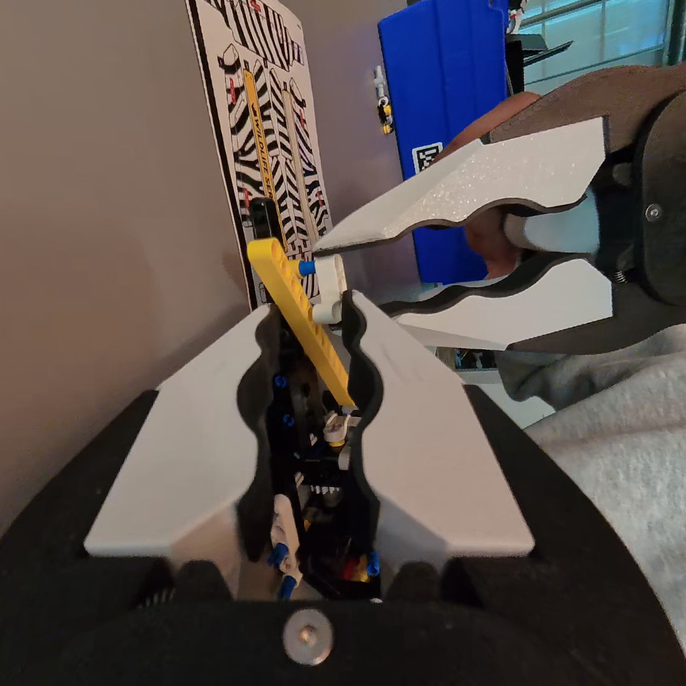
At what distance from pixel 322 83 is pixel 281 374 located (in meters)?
0.190

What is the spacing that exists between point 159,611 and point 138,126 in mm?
120

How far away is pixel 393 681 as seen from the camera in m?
0.047

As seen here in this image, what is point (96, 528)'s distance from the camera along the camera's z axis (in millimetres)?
63

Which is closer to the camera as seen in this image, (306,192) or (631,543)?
(306,192)

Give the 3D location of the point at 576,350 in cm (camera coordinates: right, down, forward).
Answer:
(8.5, 0.3, 16.3)

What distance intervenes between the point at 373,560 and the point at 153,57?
7.75 inches

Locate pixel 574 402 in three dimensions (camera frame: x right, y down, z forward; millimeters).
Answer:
(195, 50, 376)

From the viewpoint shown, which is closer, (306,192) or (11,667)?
(11,667)

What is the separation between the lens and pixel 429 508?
0.070 meters

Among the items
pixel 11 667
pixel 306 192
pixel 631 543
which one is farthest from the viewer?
pixel 631 543

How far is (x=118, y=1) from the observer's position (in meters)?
0.112

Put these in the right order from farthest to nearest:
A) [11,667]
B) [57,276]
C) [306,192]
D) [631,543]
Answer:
[631,543] → [306,192] → [57,276] → [11,667]

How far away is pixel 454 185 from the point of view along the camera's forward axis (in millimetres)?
141

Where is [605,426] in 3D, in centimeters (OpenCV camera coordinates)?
(18.4, 5.9, 31.5)

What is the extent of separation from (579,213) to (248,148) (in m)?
0.133

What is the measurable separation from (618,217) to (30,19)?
7.19 inches

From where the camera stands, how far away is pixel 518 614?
0.057 m

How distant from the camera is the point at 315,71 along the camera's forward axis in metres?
0.244

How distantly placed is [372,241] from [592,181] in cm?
8.5

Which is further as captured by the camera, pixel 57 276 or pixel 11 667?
pixel 57 276

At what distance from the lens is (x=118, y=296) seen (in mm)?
106

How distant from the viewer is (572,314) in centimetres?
15.9
